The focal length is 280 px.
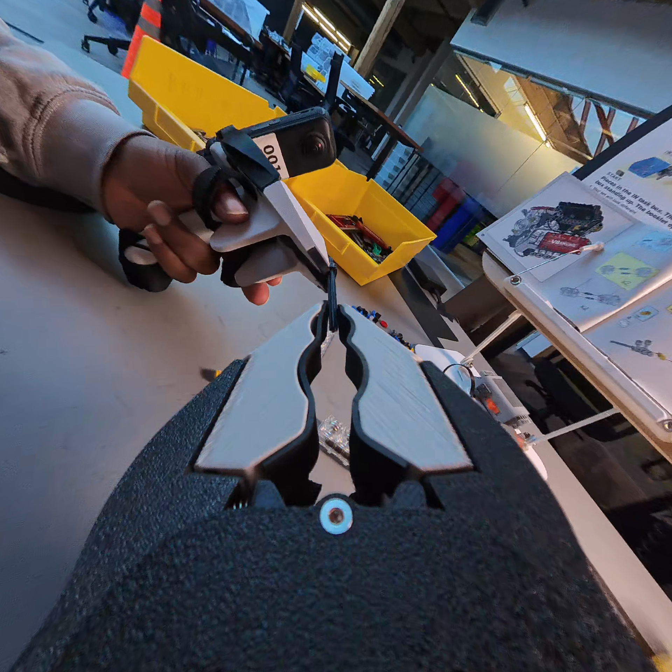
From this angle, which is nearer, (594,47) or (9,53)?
(9,53)

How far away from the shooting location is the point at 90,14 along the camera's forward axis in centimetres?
261.1

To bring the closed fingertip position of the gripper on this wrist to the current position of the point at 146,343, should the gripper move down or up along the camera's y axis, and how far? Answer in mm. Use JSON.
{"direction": "down", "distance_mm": 20}

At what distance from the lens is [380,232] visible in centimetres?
69.7

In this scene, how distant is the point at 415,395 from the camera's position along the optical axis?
8.3 centimetres

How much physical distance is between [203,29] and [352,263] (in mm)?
2455

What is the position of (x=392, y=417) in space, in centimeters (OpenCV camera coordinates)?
(1.5, 2.2, 7.6)

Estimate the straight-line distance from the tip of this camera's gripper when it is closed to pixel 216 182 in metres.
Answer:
0.108

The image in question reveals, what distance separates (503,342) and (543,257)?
1.878 meters

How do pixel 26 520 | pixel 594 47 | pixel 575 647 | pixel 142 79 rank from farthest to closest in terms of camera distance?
1. pixel 594 47
2. pixel 142 79
3. pixel 26 520
4. pixel 575 647

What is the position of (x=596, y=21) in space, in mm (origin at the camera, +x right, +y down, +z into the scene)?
(2962, -3575, 3209)

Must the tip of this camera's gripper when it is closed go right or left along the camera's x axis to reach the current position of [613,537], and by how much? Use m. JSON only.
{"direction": "right", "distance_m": 0.390}

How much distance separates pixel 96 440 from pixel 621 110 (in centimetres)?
499.5

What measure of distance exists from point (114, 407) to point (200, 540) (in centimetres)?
16.3

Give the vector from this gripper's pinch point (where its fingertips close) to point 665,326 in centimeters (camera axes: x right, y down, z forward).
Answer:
(31.8, 0.5, 11.9)

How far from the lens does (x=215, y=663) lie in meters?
0.037

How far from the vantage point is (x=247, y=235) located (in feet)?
0.564

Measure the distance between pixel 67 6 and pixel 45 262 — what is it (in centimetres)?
436.6

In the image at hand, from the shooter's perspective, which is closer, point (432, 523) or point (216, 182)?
point (432, 523)

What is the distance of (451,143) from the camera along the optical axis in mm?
4584

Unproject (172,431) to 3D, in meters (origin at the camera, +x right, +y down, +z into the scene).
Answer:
(-0.042, 0.024, 0.072)

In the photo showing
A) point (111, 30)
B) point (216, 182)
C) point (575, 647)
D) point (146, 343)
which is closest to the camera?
point (575, 647)

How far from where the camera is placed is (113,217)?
21.4cm

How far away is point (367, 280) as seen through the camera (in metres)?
0.479

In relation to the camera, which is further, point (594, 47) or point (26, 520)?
point (594, 47)

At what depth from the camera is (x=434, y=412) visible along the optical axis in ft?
0.255

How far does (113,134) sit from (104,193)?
4.1 cm
